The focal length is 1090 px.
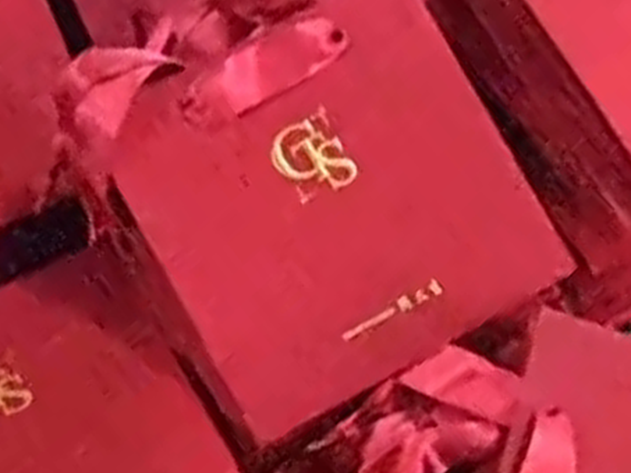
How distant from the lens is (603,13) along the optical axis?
1.479 ft

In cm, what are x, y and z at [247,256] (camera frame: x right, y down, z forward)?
(-2.6, 0.8, 41.5)

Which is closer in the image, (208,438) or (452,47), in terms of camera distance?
(208,438)

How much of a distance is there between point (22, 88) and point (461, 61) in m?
0.190

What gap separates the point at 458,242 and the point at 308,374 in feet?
0.250

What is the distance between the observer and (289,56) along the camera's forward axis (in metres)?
0.424

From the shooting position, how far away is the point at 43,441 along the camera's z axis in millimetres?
408

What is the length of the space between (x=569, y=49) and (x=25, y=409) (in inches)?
10.45

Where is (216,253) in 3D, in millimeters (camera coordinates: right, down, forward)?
(-37, 7, 414)

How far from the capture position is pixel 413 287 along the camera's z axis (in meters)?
0.415

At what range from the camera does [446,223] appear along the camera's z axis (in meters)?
0.418

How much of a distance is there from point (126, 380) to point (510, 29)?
0.200m

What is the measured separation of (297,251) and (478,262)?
6.9 centimetres

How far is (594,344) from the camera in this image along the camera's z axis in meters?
0.369

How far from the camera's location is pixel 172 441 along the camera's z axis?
401mm

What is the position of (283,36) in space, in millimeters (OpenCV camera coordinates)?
(-12, -76, 425)

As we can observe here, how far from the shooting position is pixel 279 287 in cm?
41.4

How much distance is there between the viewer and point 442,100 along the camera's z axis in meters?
0.427

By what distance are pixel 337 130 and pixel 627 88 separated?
0.131 meters
